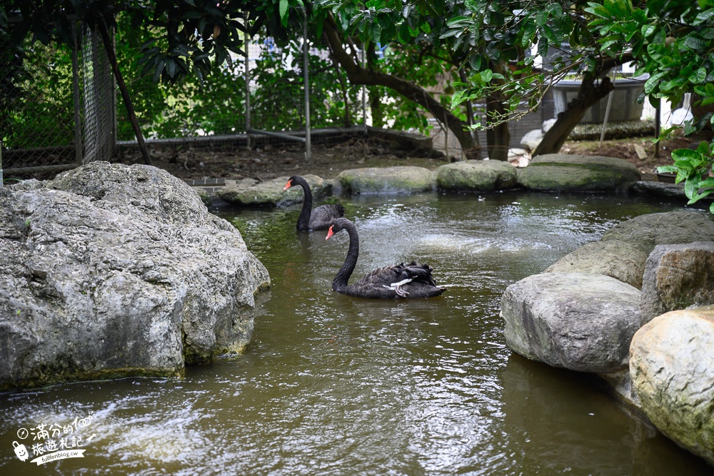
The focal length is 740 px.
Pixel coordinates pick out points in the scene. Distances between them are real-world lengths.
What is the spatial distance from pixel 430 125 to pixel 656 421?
12824 mm

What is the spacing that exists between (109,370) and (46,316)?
1.60 feet

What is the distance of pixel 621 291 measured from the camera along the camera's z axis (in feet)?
15.3

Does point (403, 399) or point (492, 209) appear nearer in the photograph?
point (403, 399)

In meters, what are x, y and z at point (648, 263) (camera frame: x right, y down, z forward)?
(1.65, 0.15, 4.16)

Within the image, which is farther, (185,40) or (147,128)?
(147,128)

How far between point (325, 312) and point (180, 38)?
4077mm

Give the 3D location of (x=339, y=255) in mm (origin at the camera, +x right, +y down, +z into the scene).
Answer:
(-185, 188, 7789)

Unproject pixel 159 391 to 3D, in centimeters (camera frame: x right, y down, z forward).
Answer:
(-117, 91, 436)

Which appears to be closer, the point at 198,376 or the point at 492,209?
the point at 198,376

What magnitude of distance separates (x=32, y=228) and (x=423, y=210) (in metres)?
5.92

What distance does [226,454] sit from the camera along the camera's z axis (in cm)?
369

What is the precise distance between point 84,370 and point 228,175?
24.9 ft

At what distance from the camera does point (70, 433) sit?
152 inches

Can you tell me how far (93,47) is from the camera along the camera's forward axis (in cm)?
1022

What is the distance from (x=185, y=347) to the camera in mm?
4738

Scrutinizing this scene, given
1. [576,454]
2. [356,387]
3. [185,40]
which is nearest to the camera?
[576,454]

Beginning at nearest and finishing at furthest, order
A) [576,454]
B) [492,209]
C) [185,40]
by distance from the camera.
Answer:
[576,454]
[185,40]
[492,209]

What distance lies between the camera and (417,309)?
5992 mm

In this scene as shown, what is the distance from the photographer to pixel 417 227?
892cm

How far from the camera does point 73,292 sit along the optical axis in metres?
4.46

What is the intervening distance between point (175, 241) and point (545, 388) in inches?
107

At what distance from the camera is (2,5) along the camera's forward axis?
318 inches
